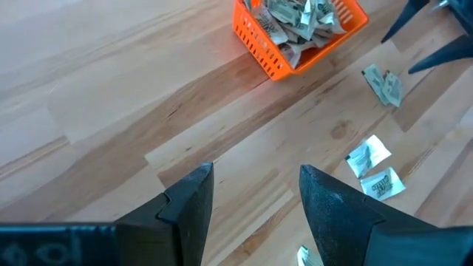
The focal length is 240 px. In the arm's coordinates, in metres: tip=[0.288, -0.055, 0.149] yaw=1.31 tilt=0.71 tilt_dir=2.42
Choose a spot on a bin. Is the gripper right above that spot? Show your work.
Bin: pixel (295, 29)
Where the gripper would land: (196, 191)
Error right in the image ~ 0.099 m
Error up in the image ~ 0.185 m
Image right, in the arm's axes = (cos(yaw), sin(yaw)) = (cos(1.31), sin(1.31)) = (0.258, 0.966)
Image up, in the arm's axes = (-sin(yaw), cos(yaw)) = (-0.966, 0.258)
Move = error right * image right + error up * image up = 0.099 * (0.258, 0.966) + 0.185 * (-0.966, 0.258) = (-0.153, 0.143) m
Goal = tip + move = (0.288, -0.055) + (-0.153, 0.143) = (0.135, 0.088) m
Distance to move = sqrt((-0.153)**2 + 0.143**2) = 0.209 m
Lined up (within 0.02 m)? 0.209 >= 0.02, so no
